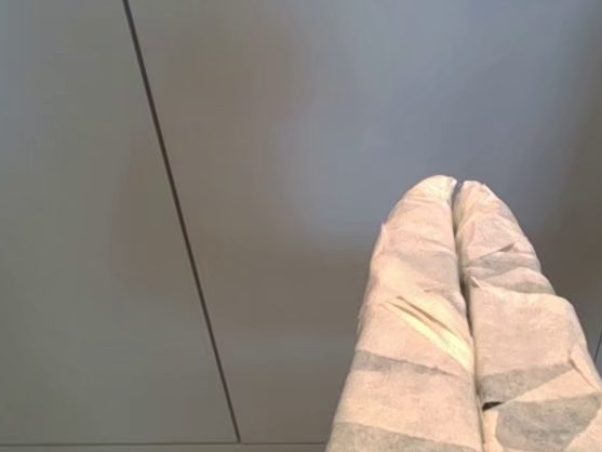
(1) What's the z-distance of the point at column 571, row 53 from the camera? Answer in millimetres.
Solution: Its depth is about 570 millimetres.
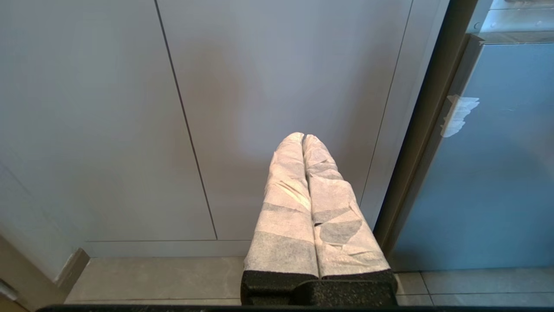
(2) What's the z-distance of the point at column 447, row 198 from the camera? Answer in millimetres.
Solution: Its depth is about 695 millimetres.
